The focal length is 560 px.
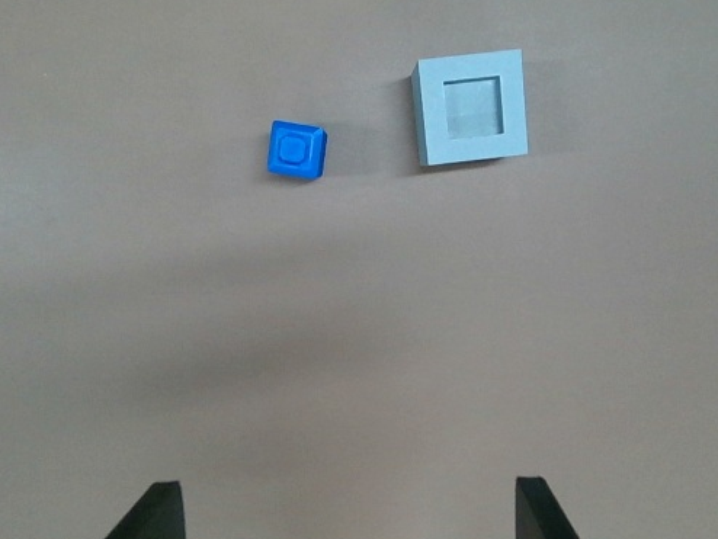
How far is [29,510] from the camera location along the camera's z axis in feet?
2.087

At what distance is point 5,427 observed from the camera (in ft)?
2.036

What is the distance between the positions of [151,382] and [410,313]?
0.288 m

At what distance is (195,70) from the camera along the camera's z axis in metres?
0.564

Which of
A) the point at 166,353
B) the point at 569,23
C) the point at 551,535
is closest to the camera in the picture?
the point at 551,535

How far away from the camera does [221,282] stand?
597 mm

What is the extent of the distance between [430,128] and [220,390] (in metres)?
0.353

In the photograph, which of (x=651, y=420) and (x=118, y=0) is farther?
(x=651, y=420)

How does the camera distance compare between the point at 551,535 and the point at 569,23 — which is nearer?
the point at 551,535

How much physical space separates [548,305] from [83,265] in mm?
492

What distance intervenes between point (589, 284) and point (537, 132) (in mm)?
171

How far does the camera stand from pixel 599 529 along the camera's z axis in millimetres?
633

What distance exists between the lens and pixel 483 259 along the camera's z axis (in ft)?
1.932

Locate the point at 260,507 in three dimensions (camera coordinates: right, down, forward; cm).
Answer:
(-11.0, 27.0, 63.2)

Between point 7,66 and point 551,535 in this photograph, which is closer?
point 551,535

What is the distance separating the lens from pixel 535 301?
594 mm

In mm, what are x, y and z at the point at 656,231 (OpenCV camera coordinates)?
(319, -41, 582)

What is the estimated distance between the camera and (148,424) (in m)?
0.619

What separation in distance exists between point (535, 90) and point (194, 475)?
55.2 centimetres

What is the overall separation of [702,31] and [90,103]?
2.027 ft

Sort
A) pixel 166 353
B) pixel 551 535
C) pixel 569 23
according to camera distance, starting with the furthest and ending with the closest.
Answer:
pixel 166 353
pixel 569 23
pixel 551 535

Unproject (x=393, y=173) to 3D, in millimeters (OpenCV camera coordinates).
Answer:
(36, -98, 577)

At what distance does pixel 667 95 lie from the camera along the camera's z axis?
0.560 m
